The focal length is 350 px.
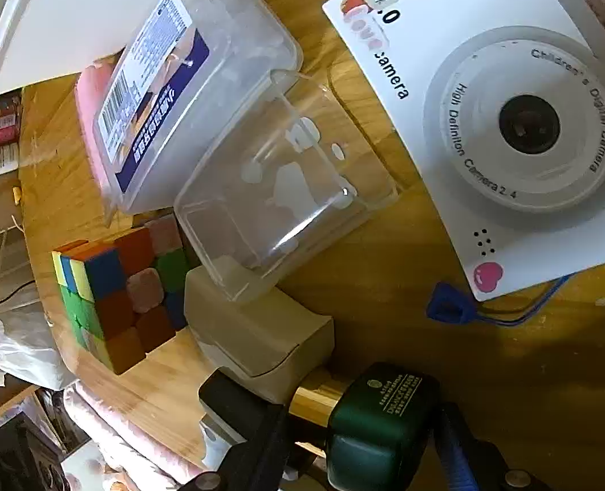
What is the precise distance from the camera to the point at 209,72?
10.0cm

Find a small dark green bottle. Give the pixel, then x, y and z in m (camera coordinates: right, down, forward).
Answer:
(381, 432), at (0.022, 0.055, 0.092)

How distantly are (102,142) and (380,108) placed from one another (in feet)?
0.430

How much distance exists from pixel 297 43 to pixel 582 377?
0.157 meters

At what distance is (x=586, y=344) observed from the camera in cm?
8.5

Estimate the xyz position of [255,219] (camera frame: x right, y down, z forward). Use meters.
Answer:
(-0.019, -0.011, 0.143)

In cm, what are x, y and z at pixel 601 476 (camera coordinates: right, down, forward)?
(12.5, 9.2, 8.2)

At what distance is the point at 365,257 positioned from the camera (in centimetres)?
12.7

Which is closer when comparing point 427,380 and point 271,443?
point 271,443

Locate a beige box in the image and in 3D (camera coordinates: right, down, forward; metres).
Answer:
[255,327], at (-0.018, 0.030, 0.128)

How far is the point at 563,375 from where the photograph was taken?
0.301 feet

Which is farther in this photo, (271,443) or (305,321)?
(305,321)

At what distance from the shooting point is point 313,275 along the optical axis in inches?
5.59

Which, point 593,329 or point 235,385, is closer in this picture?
point 593,329

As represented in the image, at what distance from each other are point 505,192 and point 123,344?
0.165 metres

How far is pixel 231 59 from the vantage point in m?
0.097

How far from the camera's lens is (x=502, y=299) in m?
0.099

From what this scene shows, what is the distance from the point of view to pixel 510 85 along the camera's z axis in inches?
2.50

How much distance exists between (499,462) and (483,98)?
0.091m
